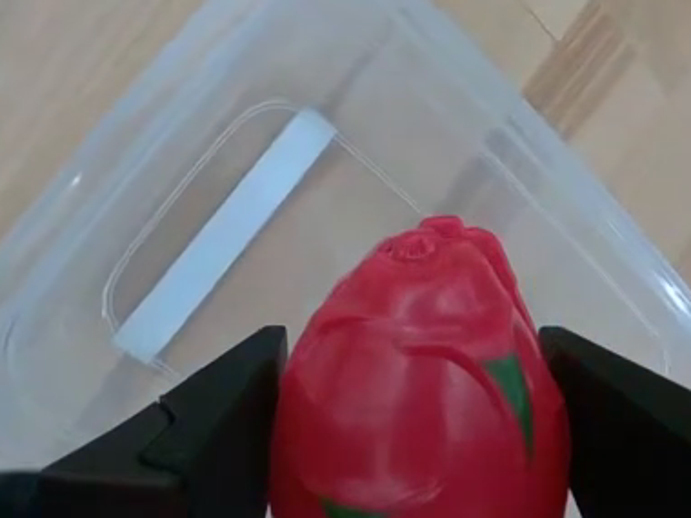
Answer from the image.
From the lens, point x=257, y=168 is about 16 centimeters away.
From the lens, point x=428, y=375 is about 8 centimeters away.
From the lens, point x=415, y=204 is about 18 centimeters away.
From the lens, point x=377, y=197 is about 18 centimeters away.
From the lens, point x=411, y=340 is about 8 centimeters away.
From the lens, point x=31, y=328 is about 15 centimeters away.
